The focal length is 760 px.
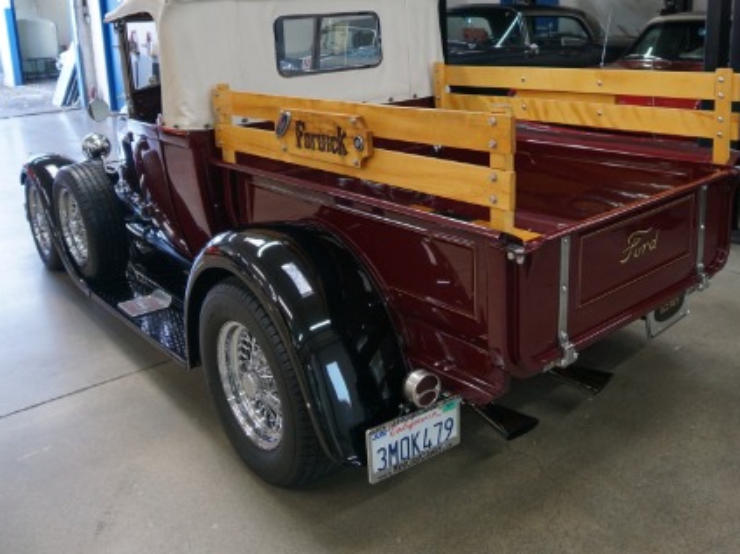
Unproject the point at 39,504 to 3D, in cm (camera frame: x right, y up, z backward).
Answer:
(-122, -84, -288)

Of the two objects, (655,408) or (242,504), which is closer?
(242,504)

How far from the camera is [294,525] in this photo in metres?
2.68

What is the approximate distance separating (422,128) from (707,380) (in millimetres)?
2105

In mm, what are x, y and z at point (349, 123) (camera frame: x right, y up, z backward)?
(-69, 516, -2543)

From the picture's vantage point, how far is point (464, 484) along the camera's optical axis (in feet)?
9.36

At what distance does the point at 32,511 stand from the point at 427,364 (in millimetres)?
1542

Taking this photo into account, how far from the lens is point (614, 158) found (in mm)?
3223

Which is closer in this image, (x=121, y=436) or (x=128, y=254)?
(x=121, y=436)

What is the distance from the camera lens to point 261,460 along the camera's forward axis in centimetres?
286

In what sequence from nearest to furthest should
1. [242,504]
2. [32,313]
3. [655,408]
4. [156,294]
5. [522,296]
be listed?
[522,296], [242,504], [655,408], [156,294], [32,313]

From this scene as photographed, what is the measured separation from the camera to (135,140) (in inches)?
159

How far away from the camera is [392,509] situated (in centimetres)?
274

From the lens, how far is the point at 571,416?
329cm

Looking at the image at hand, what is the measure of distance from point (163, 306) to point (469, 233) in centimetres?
203

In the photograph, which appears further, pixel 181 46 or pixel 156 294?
pixel 156 294

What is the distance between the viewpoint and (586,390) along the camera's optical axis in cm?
339

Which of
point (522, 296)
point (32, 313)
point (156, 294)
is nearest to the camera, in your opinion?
point (522, 296)

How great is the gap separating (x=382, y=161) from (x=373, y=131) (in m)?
0.11

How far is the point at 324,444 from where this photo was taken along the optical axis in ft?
8.17

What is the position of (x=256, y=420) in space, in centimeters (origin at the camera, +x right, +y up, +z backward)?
(-44, -56, -299)

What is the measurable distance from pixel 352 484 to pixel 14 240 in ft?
14.6

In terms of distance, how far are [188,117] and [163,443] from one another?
1395 mm
